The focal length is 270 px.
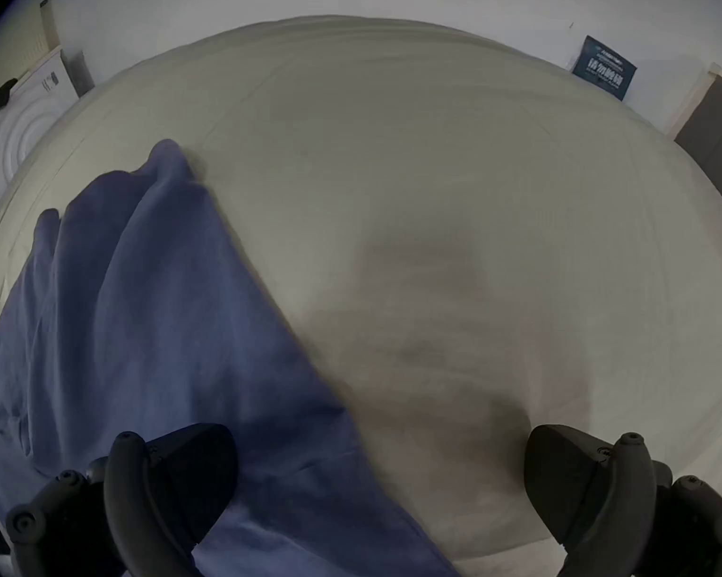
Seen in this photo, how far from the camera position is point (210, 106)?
6.56 inches

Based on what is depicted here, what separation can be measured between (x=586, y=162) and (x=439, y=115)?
0.388 feet

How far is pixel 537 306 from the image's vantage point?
9.2 centimetres

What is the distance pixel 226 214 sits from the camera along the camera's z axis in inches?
4.39

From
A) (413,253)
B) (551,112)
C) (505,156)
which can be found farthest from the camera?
(551,112)

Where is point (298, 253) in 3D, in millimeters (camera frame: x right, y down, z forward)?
(-24, -13, 102)

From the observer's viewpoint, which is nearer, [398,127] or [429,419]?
[429,419]

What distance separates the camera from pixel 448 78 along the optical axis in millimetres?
182

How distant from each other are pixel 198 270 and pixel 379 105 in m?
0.147

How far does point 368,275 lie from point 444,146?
9.3 centimetres

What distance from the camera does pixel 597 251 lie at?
4.08 inches

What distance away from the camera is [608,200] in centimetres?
12.2

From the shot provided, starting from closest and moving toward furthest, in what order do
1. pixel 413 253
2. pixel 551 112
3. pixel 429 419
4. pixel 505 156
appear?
pixel 429 419 < pixel 413 253 < pixel 505 156 < pixel 551 112

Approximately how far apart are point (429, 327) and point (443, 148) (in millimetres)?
103

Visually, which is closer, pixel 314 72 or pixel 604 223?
pixel 604 223

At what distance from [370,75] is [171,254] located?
7.78 inches

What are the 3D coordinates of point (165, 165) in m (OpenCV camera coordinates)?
(-0.123, -0.077, 0.128)

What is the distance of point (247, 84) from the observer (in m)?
0.181

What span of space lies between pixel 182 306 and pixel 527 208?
166 millimetres

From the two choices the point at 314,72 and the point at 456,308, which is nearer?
the point at 456,308

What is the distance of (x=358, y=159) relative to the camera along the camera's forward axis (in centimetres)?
12.5

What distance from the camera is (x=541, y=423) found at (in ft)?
0.242

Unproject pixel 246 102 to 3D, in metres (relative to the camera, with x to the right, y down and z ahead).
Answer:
(-0.089, -0.141, 0.162)
